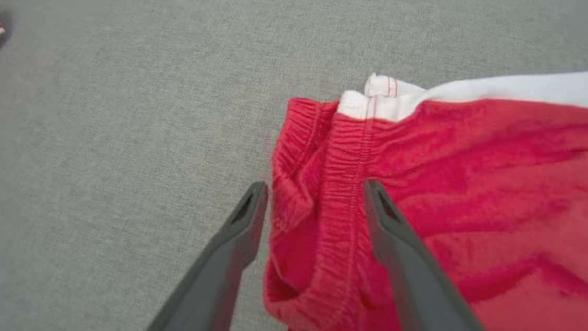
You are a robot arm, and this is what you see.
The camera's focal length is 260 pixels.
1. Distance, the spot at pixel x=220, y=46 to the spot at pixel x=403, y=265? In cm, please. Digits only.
19.9
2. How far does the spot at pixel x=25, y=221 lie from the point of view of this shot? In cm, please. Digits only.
17.8
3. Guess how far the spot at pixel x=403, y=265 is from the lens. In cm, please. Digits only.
7.1
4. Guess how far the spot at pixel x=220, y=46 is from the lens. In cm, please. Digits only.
20.3
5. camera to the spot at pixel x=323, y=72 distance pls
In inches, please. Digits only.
7.2
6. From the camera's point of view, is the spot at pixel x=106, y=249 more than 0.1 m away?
yep
